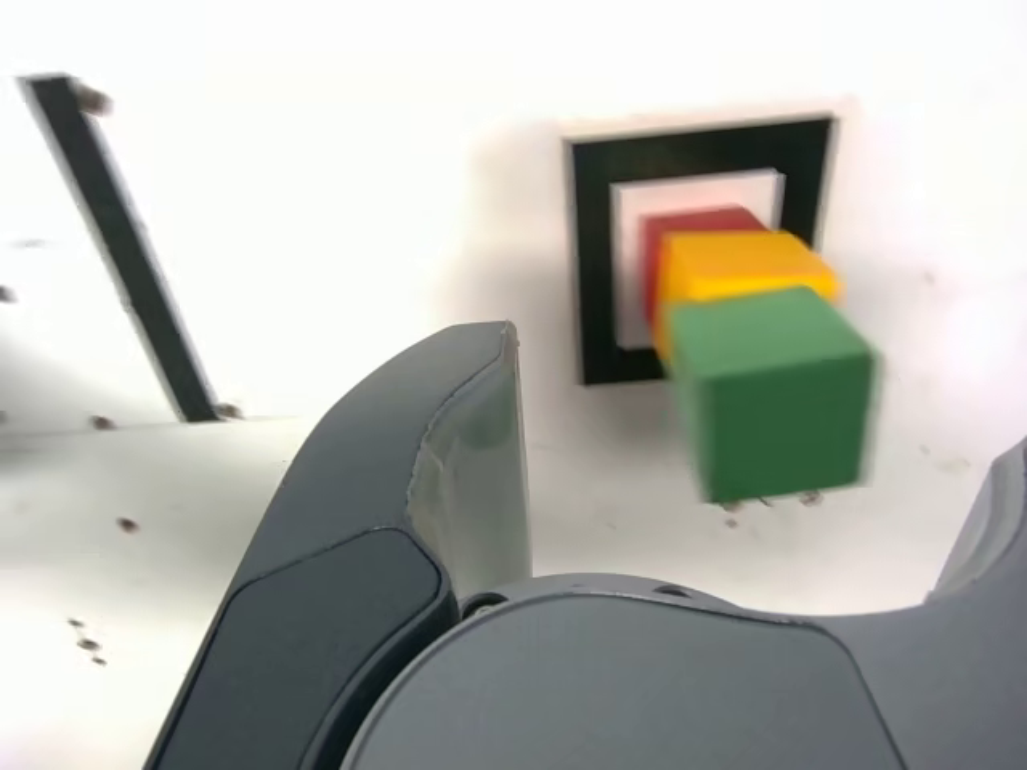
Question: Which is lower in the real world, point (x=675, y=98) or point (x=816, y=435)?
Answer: Point (x=675, y=98) is lower.

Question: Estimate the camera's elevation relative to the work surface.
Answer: It's 242 millimetres up.

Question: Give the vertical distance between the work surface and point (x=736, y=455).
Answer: Its height is 113 millimetres.

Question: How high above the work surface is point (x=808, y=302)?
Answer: Its height is 88 millimetres.

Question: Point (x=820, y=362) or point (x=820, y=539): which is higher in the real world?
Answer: It's point (x=820, y=362).

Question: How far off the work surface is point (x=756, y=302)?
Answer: It's 83 millimetres up.

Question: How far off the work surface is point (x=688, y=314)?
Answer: Its height is 83 millimetres.

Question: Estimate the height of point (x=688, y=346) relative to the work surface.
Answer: It's 98 millimetres up.

